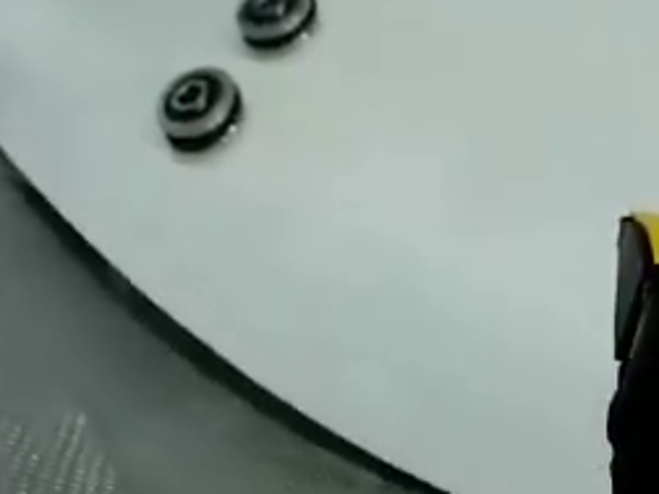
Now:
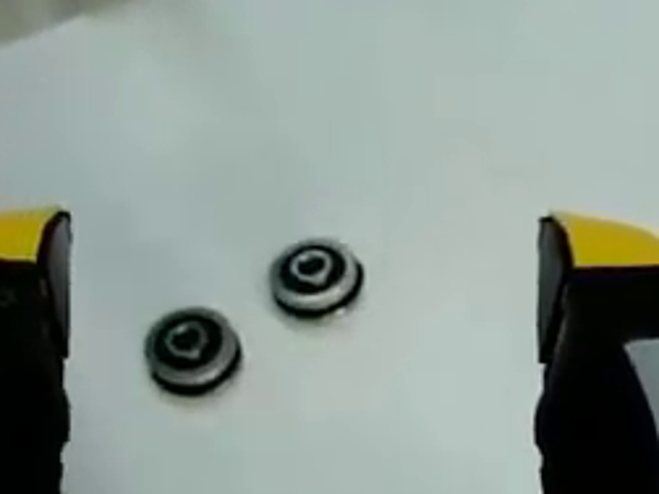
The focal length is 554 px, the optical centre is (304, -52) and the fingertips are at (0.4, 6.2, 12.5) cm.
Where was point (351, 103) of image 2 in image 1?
out of view
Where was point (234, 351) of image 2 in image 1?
[232, 96]
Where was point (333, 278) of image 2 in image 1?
[290, 7]
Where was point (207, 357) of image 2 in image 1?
[210, 106]
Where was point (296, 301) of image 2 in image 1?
[262, 34]
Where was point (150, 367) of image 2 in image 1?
[163, 129]
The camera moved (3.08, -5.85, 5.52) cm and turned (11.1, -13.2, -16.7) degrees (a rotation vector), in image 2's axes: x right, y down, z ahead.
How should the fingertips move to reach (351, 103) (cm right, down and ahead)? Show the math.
Match in image 1: out of view, so can't triangulate
Depth by eye ~ 38.3 cm
Right of the camera ~ 3.3 cm
Down from the camera ~ 11.0 cm
From the fingertips = (right, down, depth) - fingertips = (3.3, 11.0, 38.3) - (0.4, 6.2, 12.5) = (2.9, 4.8, 25.8) cm
Between the fingers? no
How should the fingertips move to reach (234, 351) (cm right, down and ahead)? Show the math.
Match in image 1: (232, 96)
Lens distortion: too large to triangulate
Depth by eye ~ 18.3 cm
Right of the camera ~ -2.9 cm
Down from the camera ~ 16.6 cm
From the fingertips = (right, down, depth) - fingertips = (-2.9, 16.6, 18.3) - (0.4, 6.2, 12.5) = (-3.3, 10.4, 5.8) cm
Between the fingers? no
